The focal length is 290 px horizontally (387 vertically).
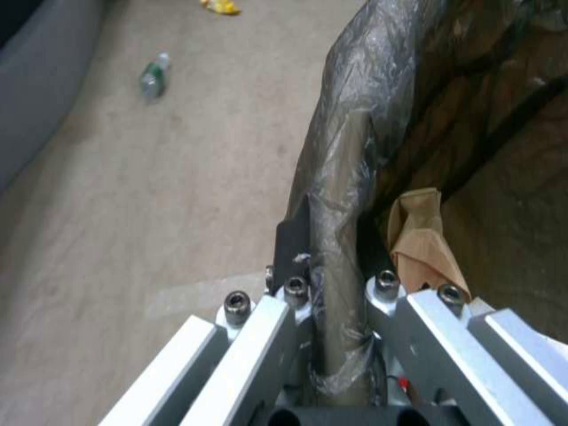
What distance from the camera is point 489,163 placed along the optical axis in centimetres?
22.3

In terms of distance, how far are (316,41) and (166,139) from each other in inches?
23.52

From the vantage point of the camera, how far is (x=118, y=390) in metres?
0.480

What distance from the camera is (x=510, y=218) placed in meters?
0.223

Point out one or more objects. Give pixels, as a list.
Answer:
- brown paper bag (423, 238)

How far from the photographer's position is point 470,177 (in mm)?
235

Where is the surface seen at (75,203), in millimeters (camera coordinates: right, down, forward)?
(-505, -24, 691)

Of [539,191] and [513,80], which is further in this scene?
[539,191]

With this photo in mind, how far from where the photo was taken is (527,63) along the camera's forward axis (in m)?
0.171

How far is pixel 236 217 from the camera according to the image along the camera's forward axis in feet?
2.128

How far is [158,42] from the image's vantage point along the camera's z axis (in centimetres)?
109.2

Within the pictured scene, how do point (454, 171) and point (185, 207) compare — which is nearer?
point (454, 171)

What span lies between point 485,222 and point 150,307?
1.766 ft

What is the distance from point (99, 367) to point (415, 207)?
1.768ft

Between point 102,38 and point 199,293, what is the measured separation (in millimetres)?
1026

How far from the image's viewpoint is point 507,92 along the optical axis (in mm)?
185

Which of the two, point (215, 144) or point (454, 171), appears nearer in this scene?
point (454, 171)

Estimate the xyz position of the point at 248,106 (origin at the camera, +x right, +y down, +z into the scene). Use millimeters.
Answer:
(-108, -247, 863)
